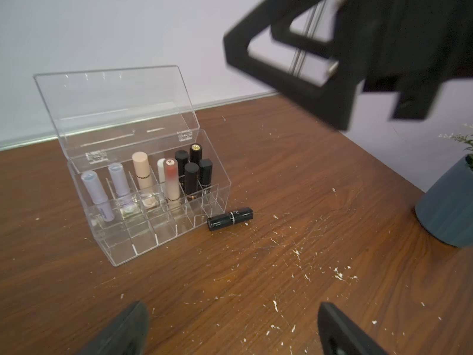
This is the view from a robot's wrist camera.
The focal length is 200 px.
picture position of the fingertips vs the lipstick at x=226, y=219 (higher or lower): lower
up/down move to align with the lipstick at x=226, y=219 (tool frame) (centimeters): down: 9
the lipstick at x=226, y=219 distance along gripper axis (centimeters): 20
